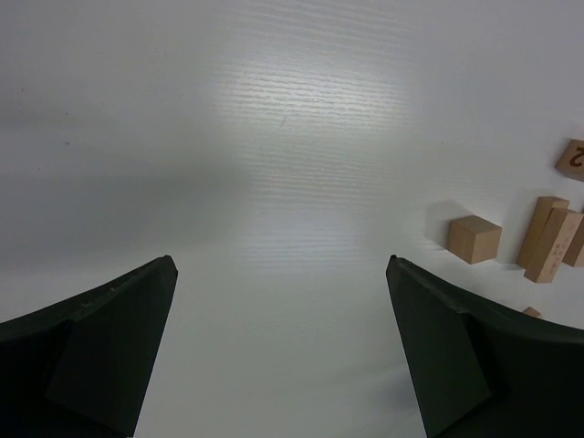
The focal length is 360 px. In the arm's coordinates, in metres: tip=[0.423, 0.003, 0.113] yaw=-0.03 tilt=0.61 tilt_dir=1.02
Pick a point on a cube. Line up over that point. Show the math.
Cube: at (474, 239)
Where the gripper would land: (234, 198)
Offset right in the image ≈ 0.192 m
Offset up in the image ≈ -0.049 m
Image right, in the arm's axes = (cos(yaw), sin(yaw)) = (cos(-0.03), sin(-0.03)) = (1.000, -0.030)
Image up, in the arm's axes = (-sin(yaw), cos(yaw)) = (0.030, 1.000)
Move = offset right · image right + offset up · image up = 0.192 · (1.000, -0.030) + (-0.049) · (0.030, 1.000) = (0.191, -0.055) m
Target = tip + move = (0.423, 0.003) + (0.191, -0.055) = (0.614, -0.052) m
Length of the move = √(0.191² + (-0.055)²) = 0.199 m
Lined up before the move (within 0.02 m)? 0.199 ≥ 0.02, so no
